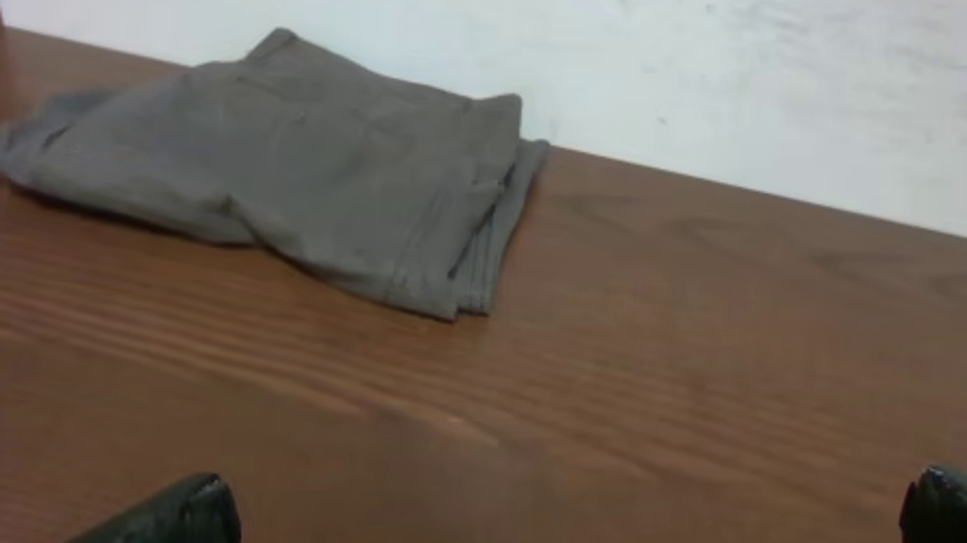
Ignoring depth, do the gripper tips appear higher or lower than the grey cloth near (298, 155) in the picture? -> The gripper tips are lower in the picture.
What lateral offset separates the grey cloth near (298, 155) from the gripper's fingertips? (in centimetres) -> Maybe 16.7 cm left.
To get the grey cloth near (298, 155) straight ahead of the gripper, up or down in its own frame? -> You'd move down.
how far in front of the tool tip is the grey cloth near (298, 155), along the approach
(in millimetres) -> Something like 342 mm.
